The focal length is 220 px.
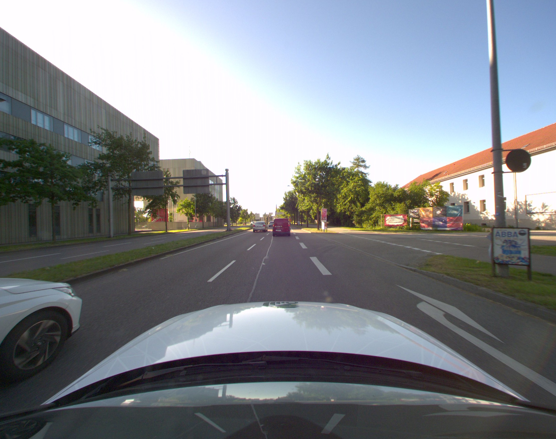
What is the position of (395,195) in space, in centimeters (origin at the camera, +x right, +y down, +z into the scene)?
(1664, -345, 3082)

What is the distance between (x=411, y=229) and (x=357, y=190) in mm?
14227

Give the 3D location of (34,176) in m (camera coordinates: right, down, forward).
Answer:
(-20.23, -3.57, 17.96)

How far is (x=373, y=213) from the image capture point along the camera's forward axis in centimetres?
3123

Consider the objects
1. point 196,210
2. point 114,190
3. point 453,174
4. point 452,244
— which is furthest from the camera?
point 196,210

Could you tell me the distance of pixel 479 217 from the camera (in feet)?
103

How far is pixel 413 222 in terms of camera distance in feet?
85.2

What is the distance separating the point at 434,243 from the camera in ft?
40.7

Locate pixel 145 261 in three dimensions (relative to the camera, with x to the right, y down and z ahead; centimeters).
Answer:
(-501, 157, 817)

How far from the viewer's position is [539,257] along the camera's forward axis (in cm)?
737

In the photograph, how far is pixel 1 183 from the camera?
56.7ft

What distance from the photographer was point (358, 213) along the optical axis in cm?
3529

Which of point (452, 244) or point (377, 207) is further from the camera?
point (377, 207)

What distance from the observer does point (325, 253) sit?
9.78 m

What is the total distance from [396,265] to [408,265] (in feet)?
1.12

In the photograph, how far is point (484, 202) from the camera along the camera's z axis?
101 feet

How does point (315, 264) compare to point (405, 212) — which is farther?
point (405, 212)

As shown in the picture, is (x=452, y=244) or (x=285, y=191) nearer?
(x=452, y=244)

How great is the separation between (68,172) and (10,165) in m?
4.16

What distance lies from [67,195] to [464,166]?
55235 millimetres

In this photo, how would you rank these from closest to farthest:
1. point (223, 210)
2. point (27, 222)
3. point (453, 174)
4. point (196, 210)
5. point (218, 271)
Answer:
point (218, 271), point (27, 222), point (453, 174), point (196, 210), point (223, 210)

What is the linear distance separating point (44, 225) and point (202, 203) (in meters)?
31.9

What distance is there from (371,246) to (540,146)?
28652 millimetres
